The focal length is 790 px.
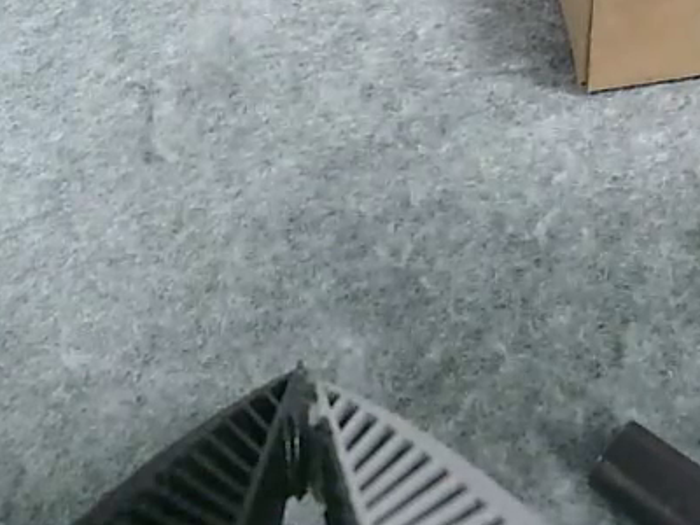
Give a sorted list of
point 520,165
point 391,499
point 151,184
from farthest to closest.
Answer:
point 151,184
point 520,165
point 391,499

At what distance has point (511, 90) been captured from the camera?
0.254 metres

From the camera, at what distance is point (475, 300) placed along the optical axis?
210mm

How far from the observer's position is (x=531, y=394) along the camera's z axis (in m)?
0.192

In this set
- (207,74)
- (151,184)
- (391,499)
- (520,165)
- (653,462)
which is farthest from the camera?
(207,74)

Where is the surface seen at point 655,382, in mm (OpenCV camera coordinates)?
(72, 28, 187)

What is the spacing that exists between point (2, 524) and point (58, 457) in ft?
0.066

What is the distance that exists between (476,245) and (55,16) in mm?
219

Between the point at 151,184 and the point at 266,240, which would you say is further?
the point at 151,184

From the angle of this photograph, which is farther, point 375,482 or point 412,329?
point 412,329

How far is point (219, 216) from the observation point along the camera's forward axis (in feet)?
0.812

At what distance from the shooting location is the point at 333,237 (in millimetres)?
233

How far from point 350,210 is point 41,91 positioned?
5.71 inches

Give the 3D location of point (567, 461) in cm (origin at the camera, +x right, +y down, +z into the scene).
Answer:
(5.0, 4.5, 18.0)

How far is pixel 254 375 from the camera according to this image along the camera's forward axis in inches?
8.30

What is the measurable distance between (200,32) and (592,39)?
0.152m

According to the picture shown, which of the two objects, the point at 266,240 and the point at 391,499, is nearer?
the point at 391,499

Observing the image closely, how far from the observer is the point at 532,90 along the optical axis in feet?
0.826

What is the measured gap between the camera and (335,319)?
0.216 metres

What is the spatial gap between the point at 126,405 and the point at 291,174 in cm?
8.7

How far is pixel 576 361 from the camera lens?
0.194m

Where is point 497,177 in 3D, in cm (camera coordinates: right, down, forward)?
(4.4, -2.5, 23.3)

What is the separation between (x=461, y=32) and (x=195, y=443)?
0.672 ft
